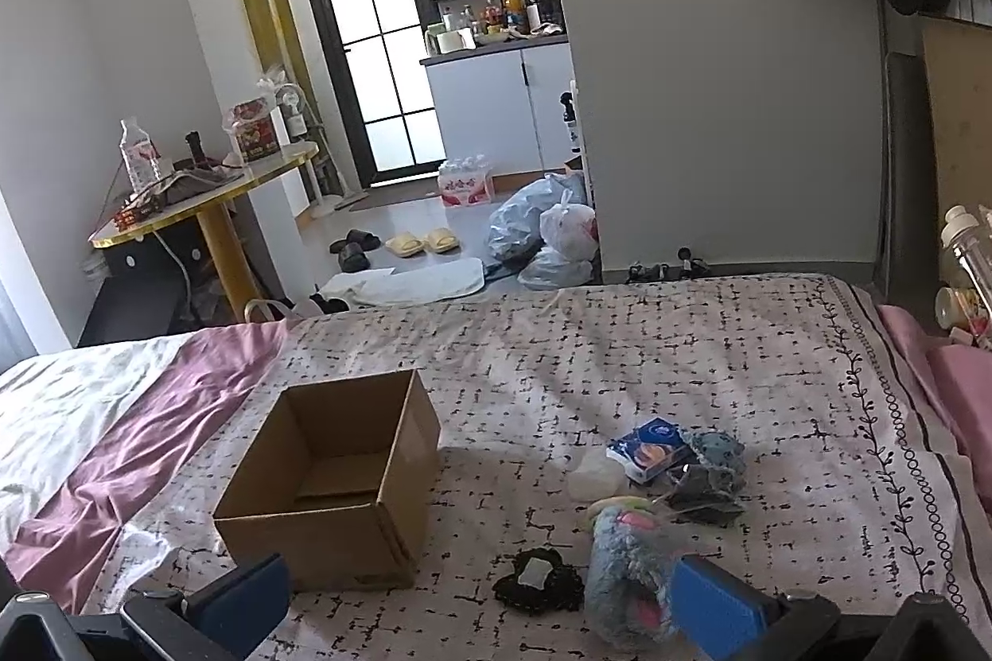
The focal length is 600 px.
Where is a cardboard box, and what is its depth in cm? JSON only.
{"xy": [332, 487], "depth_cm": 61.0}
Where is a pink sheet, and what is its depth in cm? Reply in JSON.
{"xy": [57, 555], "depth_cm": 59.3}
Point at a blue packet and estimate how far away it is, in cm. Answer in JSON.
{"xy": [654, 447], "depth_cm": 54.0}
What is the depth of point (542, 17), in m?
2.446
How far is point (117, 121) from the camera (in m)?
1.637
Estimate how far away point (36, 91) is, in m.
1.304
